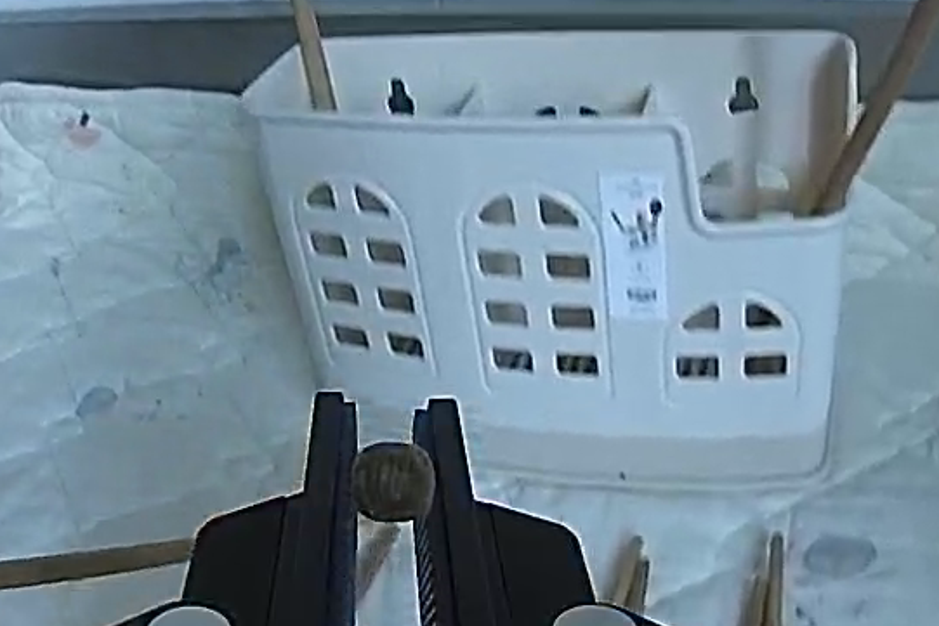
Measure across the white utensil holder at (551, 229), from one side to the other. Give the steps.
True size ≈ 15.3 cm
Edge pixels: (550, 33), (550, 472)
Apparent size = 472 − 33 = 439 px
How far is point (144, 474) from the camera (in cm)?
40.5
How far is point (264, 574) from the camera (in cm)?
9.1
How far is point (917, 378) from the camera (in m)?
0.367
